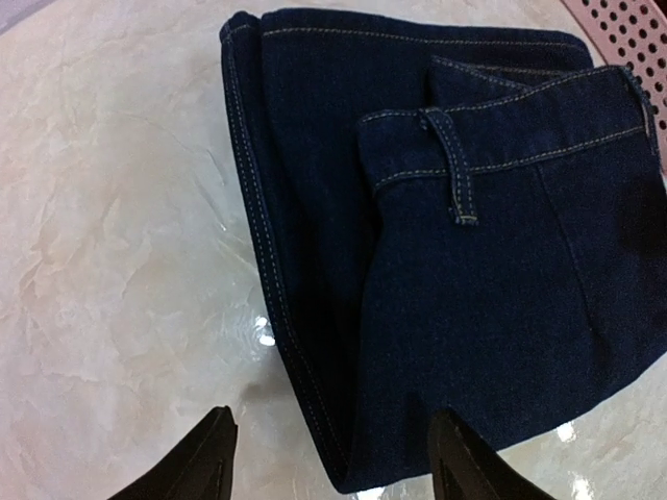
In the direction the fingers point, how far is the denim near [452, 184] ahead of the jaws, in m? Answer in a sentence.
Moving straight along its axis, the tool tip reaches the level of the denim near [452, 184] after 0.081 m.
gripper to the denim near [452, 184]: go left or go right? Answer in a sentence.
Compared with the jaws, the denim near [452, 184] is off to the right.
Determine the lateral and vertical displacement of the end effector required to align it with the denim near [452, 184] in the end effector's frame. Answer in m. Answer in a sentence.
The in-plane displacement from the gripper axis to the denim near [452, 184] amounts to 0.052 m right and 0.049 m up.
